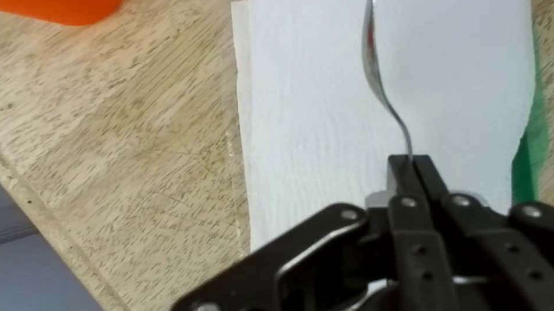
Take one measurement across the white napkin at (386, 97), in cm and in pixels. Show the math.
Physical size ~ 16.8 cm
Opposite edges: (239, 108), (533, 88)
Size in the image = sqrt((533 - 239)**2 + (108 - 88)**2) = 295 px
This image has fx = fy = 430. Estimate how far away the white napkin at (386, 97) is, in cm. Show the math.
Distance from the camera = focal length * physical size / size in the image = 430 * 16.8 / 295 = 24.5 cm
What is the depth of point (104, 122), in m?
0.258
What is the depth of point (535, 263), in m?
0.092
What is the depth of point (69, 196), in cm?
25.8
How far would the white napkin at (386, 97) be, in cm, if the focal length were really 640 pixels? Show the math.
Distance from the camera = focal length * physical size / size in the image = 640 * 16.8 / 295 = 36.4 cm
